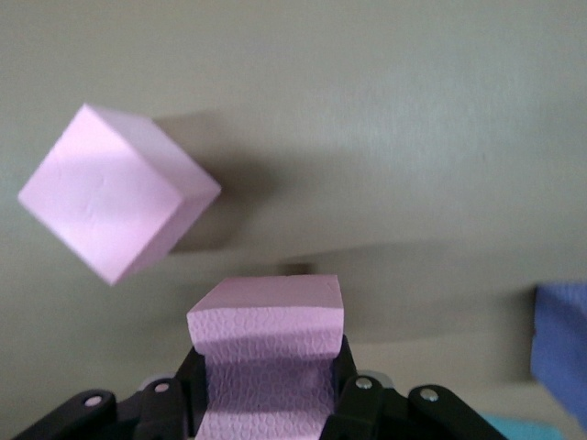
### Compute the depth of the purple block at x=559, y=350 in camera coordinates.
19.3 cm

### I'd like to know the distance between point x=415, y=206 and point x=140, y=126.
16.5 cm

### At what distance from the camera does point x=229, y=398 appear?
13.6 cm

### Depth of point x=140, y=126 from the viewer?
19.7 cm

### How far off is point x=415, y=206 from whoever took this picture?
21.4 cm

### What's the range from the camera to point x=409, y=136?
20.7 cm

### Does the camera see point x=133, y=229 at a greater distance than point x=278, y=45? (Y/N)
N

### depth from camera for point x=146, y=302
24.0 cm

